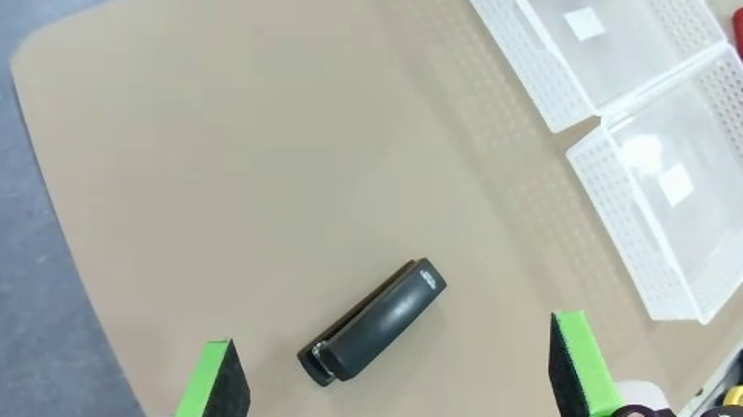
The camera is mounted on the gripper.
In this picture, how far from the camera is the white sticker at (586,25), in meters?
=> Maybe 0.587 meters.
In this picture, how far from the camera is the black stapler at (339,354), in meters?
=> Maybe 0.357 meters.
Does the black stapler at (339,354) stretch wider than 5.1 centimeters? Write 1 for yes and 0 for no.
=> 0
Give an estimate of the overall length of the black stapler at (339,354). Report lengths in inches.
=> around 4.8 inches
